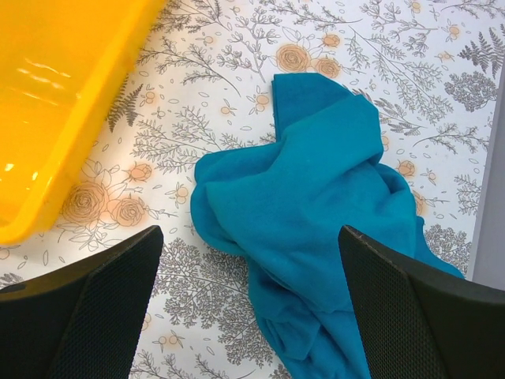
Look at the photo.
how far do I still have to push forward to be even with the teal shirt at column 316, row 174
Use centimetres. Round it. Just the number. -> 6
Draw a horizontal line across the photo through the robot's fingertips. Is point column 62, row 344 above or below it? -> below
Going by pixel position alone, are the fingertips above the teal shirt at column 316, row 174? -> no
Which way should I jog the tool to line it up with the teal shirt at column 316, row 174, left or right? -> right
